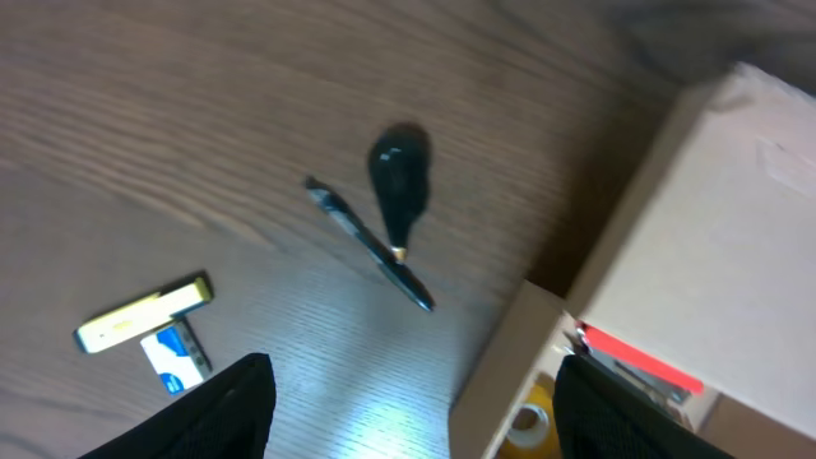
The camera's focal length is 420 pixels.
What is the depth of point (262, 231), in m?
0.34
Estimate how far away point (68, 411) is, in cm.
35.6
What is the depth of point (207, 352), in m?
0.35
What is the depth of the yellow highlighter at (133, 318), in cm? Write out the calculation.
Physical span ≈ 12.0 cm
Endpoints: (78, 344), (209, 285)
Apparent span = √((209 - 78)² + (344 - 285)²) = 144 px
Depth = focal length × physical span / apparent span = 420 × 12.0 / 144 = 35.0 cm
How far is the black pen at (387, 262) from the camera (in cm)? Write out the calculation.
Physical span ≈ 14.5 cm
Endpoints: (306, 178), (433, 309)
Apparent span = √((433 - 306)² + (309 - 178)²) = 182 px
Depth = focal length × physical span / apparent span = 420 × 14.5 / 182 = 33.5 cm
